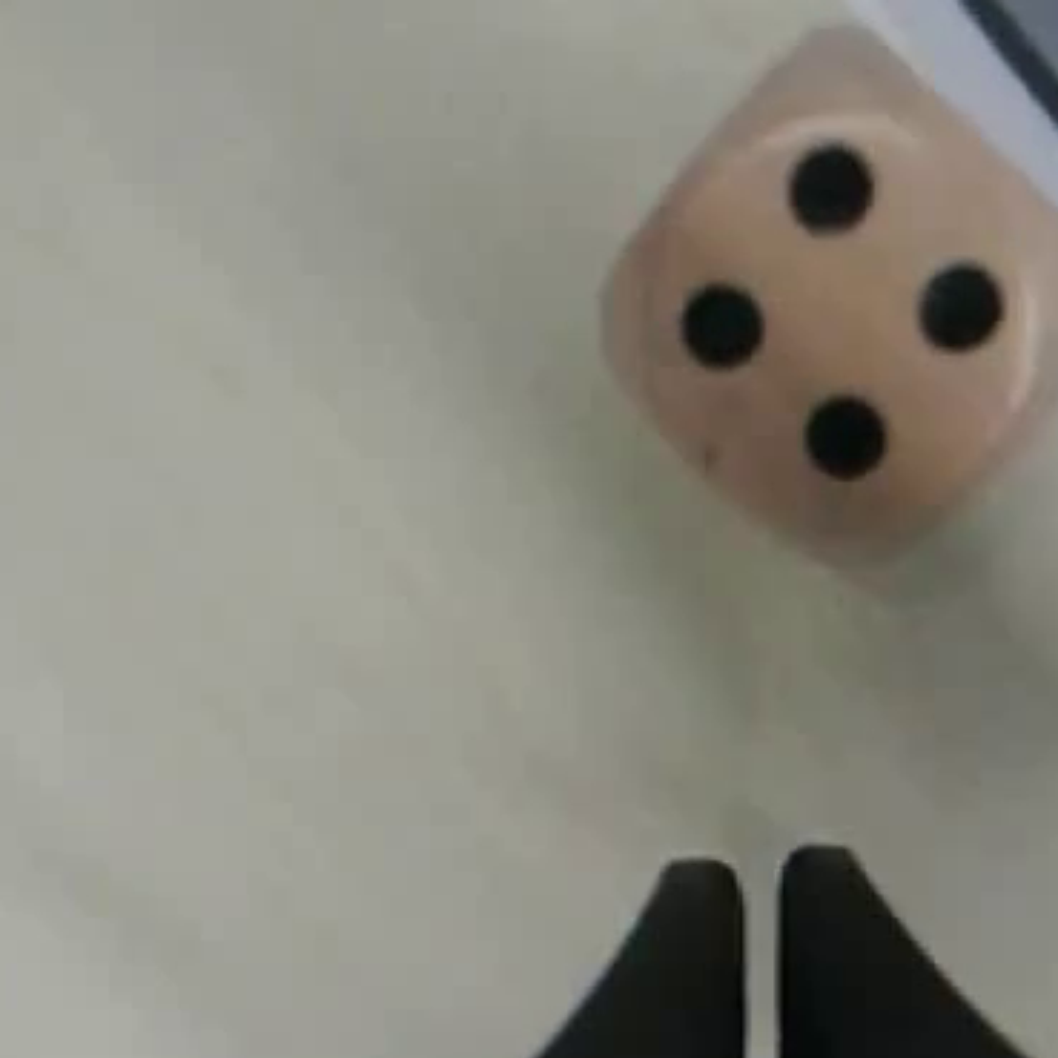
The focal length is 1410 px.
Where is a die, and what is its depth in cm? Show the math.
Pixel: (855, 308)
Opposite edges: (697, 470), (995, 152)
Apparent size = √((995 - 697)² + (470 - 152)²) = 436 px
True size ≈ 2.9 cm
Distance from the camera = focal length · true size / apparent size = 1410 · 2.9 / 436 = 9.4 cm
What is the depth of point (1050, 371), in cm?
9.8
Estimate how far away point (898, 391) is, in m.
0.098
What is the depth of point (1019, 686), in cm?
13.4
